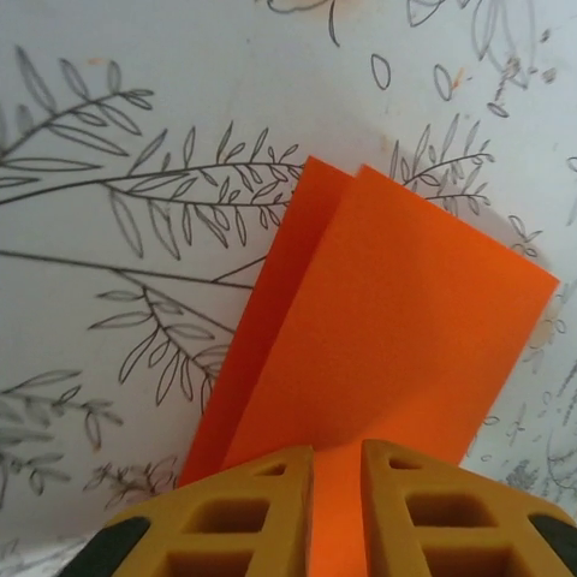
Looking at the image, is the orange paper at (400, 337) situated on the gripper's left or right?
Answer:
Right, judging by the image.
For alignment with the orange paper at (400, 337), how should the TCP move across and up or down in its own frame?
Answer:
The gripper should go 13 mm to the right and 20 mm up.
